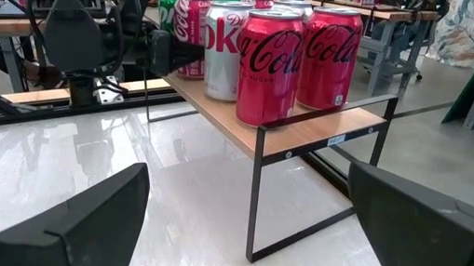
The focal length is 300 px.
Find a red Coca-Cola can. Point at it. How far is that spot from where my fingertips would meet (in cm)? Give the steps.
Where the fingertips would meet: pixel (250, 183), depth ≈ 10.9 cm
Red Coca-Cola can: pixel (271, 35), depth ≈ 28.7 cm
Ahead = object depth - fingertip depth = 28.7 - 10.9 = 17.8 cm
Right of the fingertips ≈ 3.7 cm
Down from the fingertips ≈ -11.0 cm
Straight-line distance = sqrt(ahead^2 + right^2 + down^2) = sqrt(17.8^2 + 3.7^2 + (-11.0)^2) = 21.2 cm
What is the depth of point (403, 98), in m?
3.124
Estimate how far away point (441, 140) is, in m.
2.337
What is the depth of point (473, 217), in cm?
6.6
